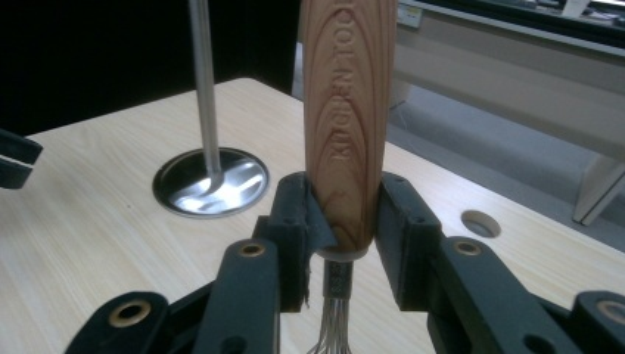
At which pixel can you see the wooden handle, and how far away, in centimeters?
(347, 117), 7.4 centimeters

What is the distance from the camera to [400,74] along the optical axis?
5.439 ft

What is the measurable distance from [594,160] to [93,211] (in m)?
2.234

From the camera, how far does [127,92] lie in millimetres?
944

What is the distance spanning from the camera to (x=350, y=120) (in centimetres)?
7.4

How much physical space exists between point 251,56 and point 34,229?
1.097 meters

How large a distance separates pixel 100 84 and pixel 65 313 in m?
0.808

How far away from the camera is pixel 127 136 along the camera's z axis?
0.483 m

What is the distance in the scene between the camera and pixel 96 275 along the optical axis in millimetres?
300

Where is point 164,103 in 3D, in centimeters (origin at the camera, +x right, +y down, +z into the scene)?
(-26.5, -13.1, 57.3)

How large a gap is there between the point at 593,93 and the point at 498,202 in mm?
1182

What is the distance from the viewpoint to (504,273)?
0.204ft

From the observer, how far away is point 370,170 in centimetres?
7.8

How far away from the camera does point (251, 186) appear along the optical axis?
0.414 m

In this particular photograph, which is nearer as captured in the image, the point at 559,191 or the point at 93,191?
the point at 93,191

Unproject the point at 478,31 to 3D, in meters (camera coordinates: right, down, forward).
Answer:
(0.707, -0.616, 1.352)

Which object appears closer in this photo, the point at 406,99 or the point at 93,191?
the point at 93,191

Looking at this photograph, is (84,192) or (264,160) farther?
(264,160)
